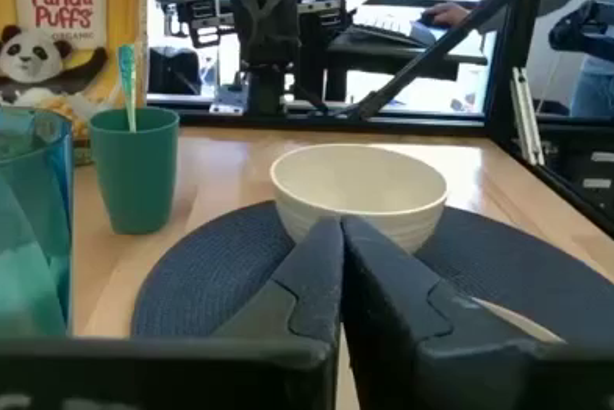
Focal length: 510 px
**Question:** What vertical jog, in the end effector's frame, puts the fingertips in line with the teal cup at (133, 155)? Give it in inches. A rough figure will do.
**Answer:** 4 down

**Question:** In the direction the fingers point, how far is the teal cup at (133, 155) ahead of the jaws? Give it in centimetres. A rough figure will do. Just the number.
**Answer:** 30

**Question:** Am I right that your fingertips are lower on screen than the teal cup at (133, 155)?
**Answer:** yes

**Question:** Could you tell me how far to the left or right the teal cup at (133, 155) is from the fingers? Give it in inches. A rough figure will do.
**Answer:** 6 left

